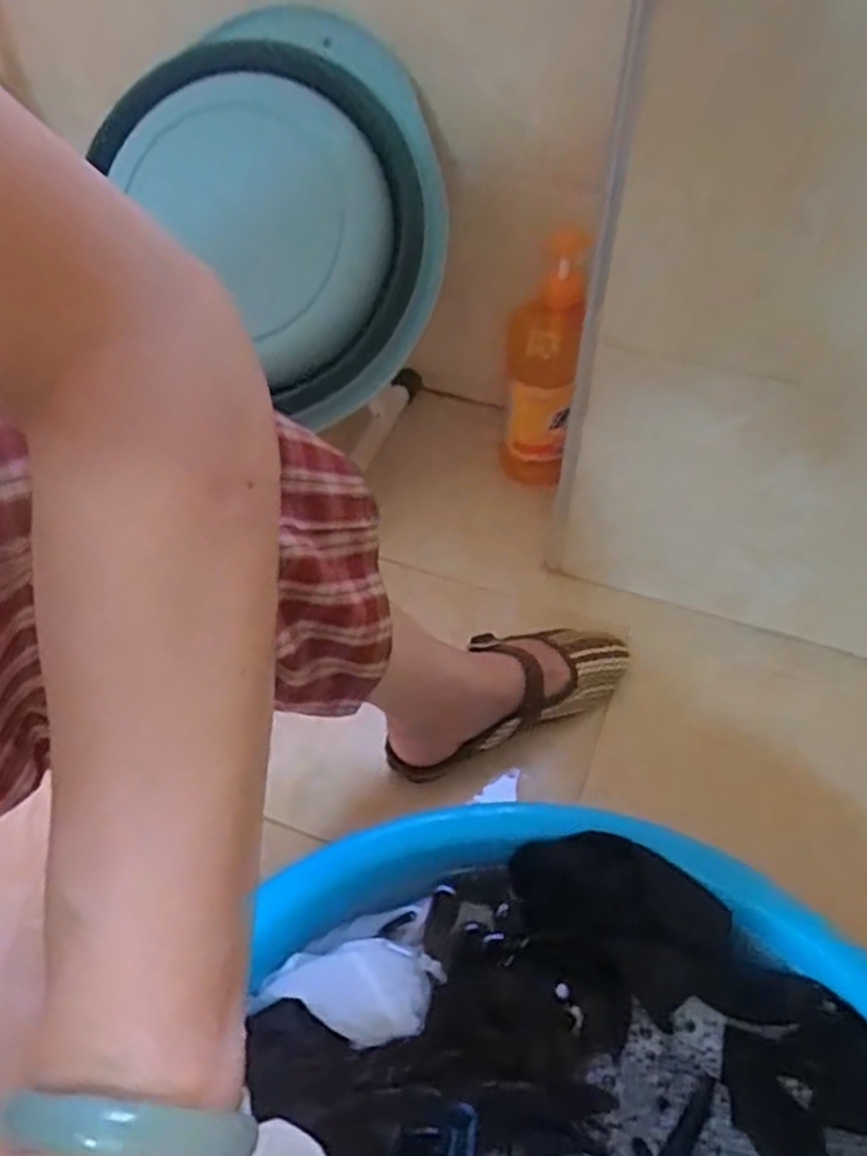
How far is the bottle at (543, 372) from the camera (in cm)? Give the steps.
Edges: (561, 229), (523, 484)
Actual size: about 27.0 cm
Apparent size = sqrt((561 - 523)^2 + (484 - 229)^2) = 258 px
Focal length: about 820 px
Distance = focal length * actual size / apparent size = 820 * 27.0 / 258 = 85.8 cm
